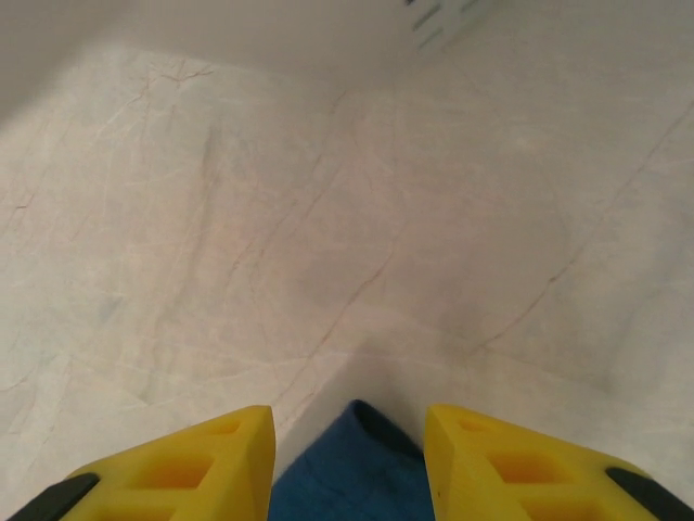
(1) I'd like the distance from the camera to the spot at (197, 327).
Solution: ~13.7 centimeters
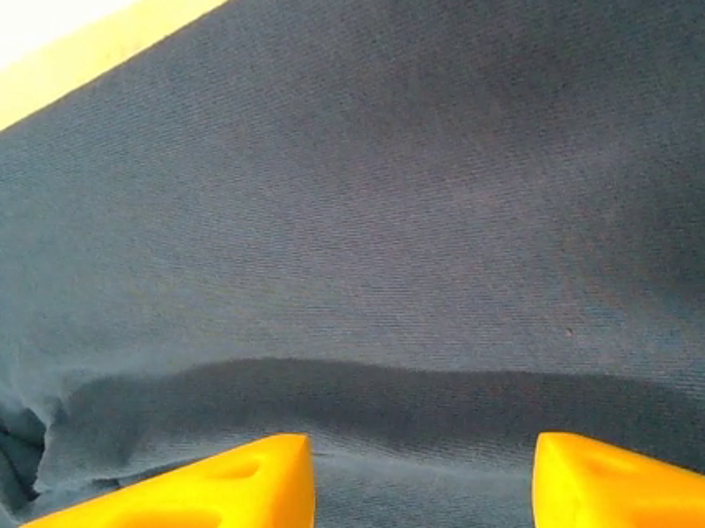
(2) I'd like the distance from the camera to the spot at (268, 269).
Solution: ~15.5 centimeters
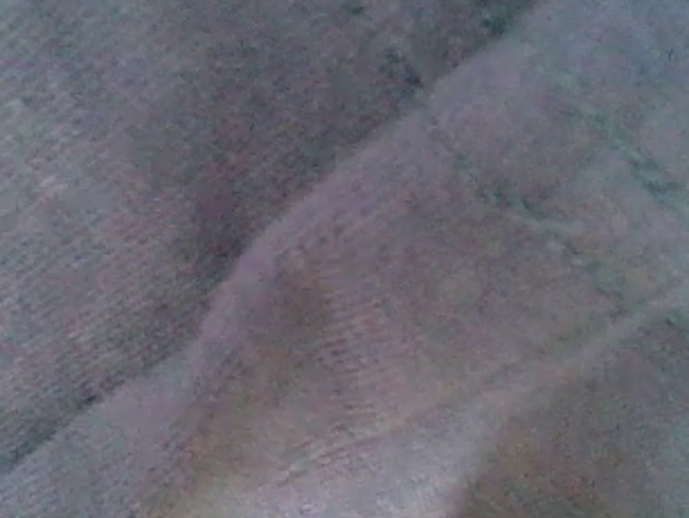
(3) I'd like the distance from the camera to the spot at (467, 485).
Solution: ~8.0 centimeters
